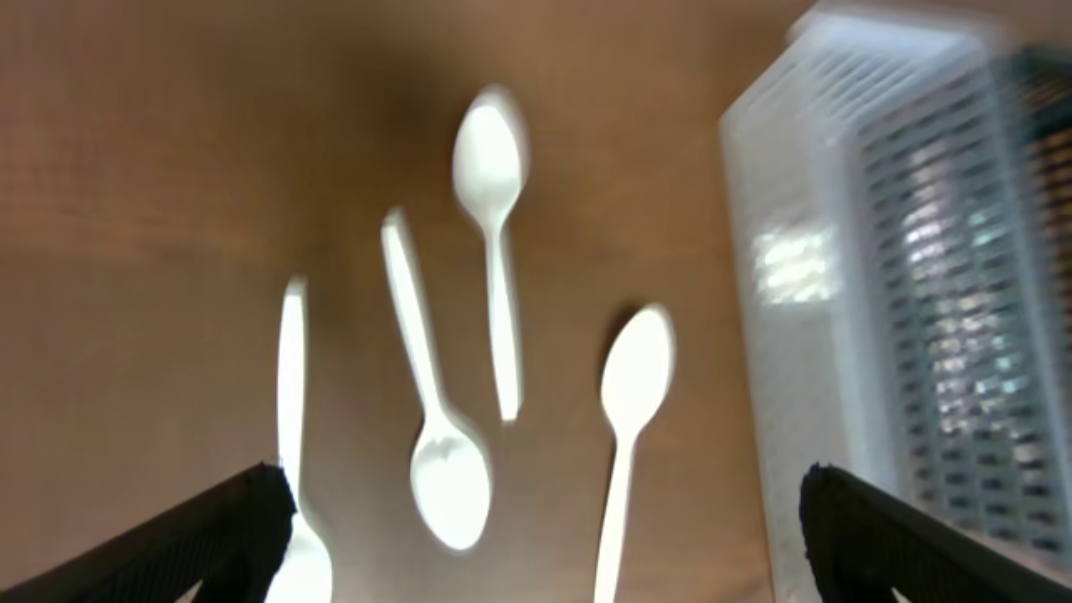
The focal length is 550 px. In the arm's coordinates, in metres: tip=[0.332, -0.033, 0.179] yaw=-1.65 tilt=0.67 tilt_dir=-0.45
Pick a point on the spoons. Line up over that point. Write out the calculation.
Spoons: at (448, 483)
Where the gripper would land: (432, 427)
Offset right in the picture ~ 0.009 m
Offset up in the picture ~ -0.027 m
Picture right, in the arm's axes = (cos(yaw), sin(yaw)) = (cos(-1.65), sin(-1.65)) = (-0.079, -0.997)
Picture up, in the arm's axes = (-sin(yaw), cos(yaw)) = (0.997, -0.079)
Move = offset right * picture right + offset up * picture up = 0.009 * (-0.079, -0.997) + (-0.027) * (0.997, -0.079) = (-0.028, -0.007) m
Target = tip + move = (0.332, -0.033) + (-0.028, -0.007) = (0.304, -0.040) m
Length of the move = sqrt((-0.028)**2 + (-0.007)**2) = 0.029 m
Lined up to begin with (within 0.02 m)? 0.029 >= 0.02, so no
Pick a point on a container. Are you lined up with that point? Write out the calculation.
Container: at (871, 252)
Where the gripper would land: (432, 427)
Offset right in the picture ~ 0.287 m
Offset up in the picture ~ 0.113 m
Picture right, in the arm's axes = (cos(yaw), sin(yaw)) = (cos(-1.65), sin(-1.65)) = (-0.079, -0.997)
Picture up, in the arm's axes = (-sin(yaw), cos(yaw)) = (0.997, -0.079)
Move = offset right * picture right + offset up * picture up = 0.287 * (-0.079, -0.997) + 0.113 * (0.997, -0.079) = (0.090, -0.295) m
Target = tip + move = (0.332, -0.033) + (0.090, -0.295) = (0.422, -0.328) m
Length of the move = sqrt(0.090**2 + (-0.295)**2) = 0.308 m
Lined up (within 0.02 m)? 0.308 >= 0.02, so no
